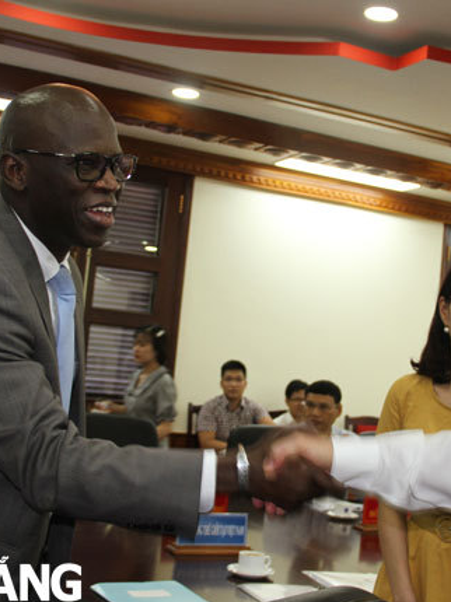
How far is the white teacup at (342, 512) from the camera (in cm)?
327.9
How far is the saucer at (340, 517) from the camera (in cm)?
325.4
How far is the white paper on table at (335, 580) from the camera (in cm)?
235.7
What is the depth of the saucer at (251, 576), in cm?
227.3
